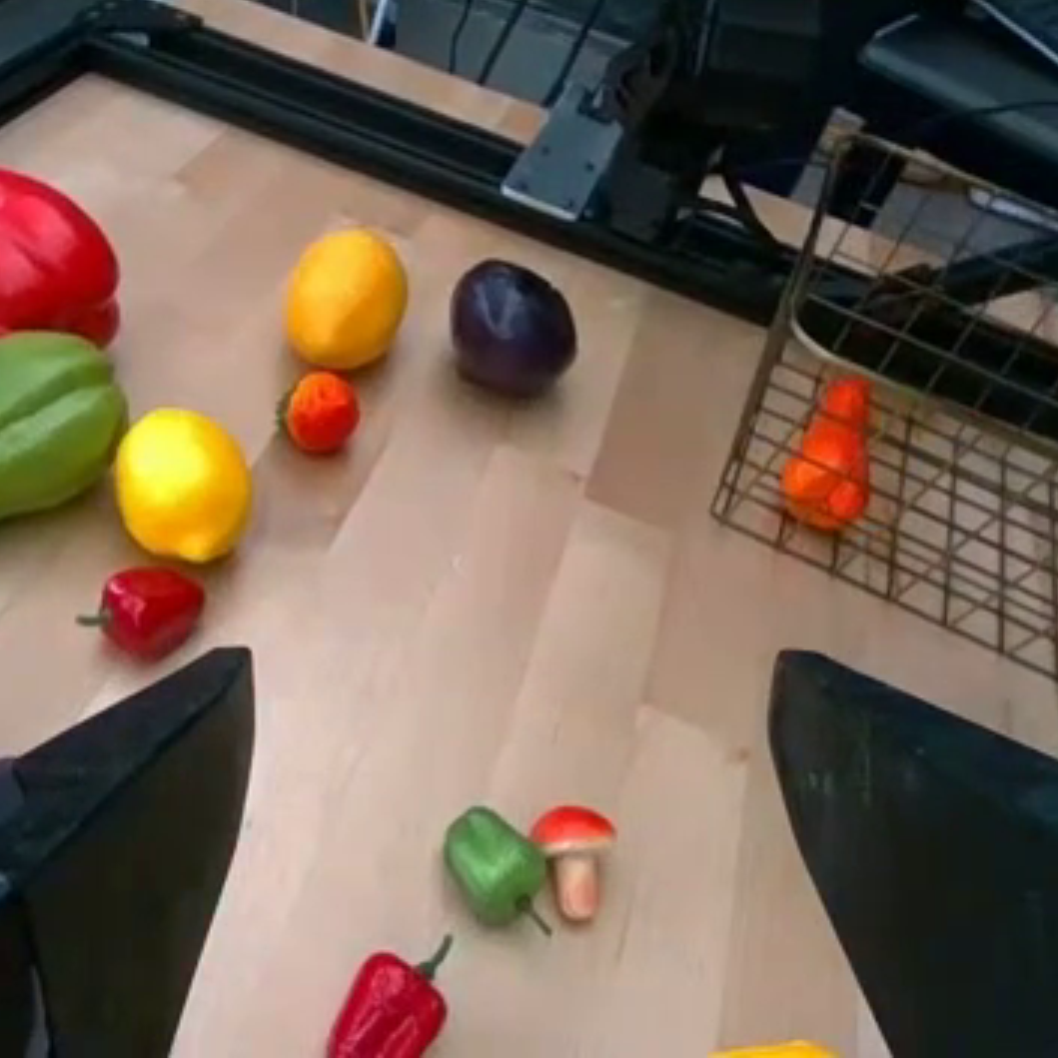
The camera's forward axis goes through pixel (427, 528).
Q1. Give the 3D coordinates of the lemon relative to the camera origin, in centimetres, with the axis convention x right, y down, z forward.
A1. (-9.1, -1.7, 35.7)

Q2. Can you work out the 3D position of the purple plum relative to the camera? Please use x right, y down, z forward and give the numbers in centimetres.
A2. (4.0, -9.7, 46.2)

